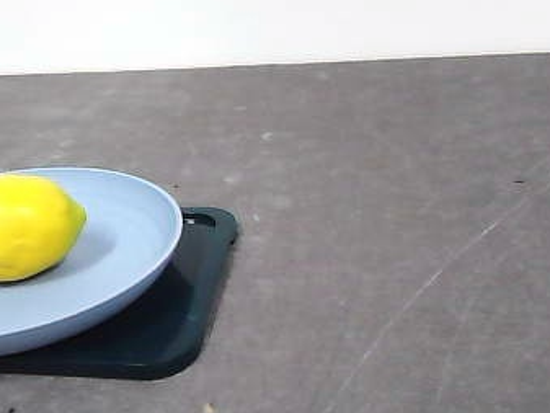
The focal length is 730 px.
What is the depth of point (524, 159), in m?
0.514
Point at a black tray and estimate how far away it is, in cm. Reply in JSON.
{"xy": [146, 343], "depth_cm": 36.2}
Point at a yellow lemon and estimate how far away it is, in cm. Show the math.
Pixel: (5, 226)
Edge pixels: (9, 173), (9, 279)
Span in pixels = 279 - 173 = 106 px
Physical span ≈ 5.8 cm
Distance from the camera = focal length * physical span / span in pixels = 730 * 5.8 / 106 = 39.9 cm
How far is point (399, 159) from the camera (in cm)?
53.7
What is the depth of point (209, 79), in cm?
74.5
